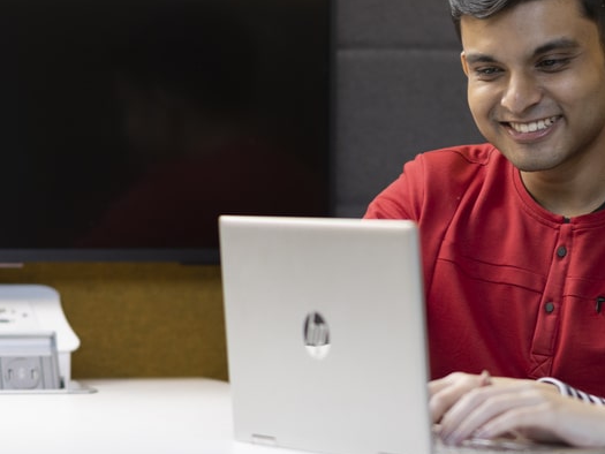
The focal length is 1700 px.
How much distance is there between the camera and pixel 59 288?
2779 millimetres

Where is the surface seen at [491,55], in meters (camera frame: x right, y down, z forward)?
(0.25, -0.23, 2.26)

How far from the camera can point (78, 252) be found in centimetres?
266

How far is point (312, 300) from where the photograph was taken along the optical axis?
158 centimetres

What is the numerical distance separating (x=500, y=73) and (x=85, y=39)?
2.32 feet

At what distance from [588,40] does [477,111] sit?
176 mm

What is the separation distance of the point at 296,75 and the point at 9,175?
47 centimetres

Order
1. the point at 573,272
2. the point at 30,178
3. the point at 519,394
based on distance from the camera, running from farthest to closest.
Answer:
the point at 30,178 → the point at 573,272 → the point at 519,394

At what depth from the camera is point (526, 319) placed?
87.3 inches

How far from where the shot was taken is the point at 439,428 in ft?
5.20

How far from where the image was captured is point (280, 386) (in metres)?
1.64

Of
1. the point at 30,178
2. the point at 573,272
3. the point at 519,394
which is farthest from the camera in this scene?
the point at 30,178

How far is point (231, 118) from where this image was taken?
268 cm

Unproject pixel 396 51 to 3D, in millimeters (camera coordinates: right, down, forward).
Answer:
(159, -295, 2856)

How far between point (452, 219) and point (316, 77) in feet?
1.58

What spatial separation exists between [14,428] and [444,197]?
2.33 ft

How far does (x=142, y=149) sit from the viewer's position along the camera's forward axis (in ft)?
8.75

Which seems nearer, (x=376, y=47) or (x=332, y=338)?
(x=332, y=338)

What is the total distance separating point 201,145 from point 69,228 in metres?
0.24

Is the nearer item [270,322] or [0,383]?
[270,322]

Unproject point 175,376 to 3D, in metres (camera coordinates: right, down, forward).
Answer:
(-0.21, 0.25, 2.83)

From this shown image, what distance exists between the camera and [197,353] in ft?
9.33

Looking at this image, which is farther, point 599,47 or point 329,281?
point 599,47
